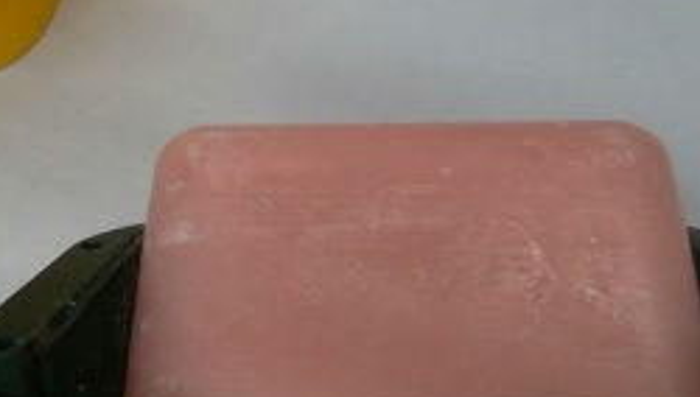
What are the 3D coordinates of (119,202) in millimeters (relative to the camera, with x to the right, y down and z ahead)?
(-45, 1, 118)

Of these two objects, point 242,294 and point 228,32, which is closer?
point 242,294

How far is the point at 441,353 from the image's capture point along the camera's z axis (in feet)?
0.228

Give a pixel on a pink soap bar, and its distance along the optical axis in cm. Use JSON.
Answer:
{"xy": [421, 311], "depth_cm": 7.2}

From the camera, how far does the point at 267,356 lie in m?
0.071

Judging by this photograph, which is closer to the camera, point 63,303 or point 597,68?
point 63,303

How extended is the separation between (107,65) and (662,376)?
11.8 centimetres

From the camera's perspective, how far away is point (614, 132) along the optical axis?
80 mm

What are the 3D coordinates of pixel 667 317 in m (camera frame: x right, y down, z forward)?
(0.037, 0.014, 0.070)

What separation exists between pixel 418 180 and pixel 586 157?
22 mm

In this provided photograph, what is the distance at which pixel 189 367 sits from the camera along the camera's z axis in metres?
0.071

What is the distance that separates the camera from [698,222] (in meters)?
0.112

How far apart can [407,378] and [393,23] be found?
87 mm

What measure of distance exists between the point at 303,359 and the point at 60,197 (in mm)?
73

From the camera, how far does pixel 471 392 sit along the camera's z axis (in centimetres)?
6.8

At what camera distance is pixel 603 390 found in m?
0.067

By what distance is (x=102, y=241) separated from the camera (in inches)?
3.37
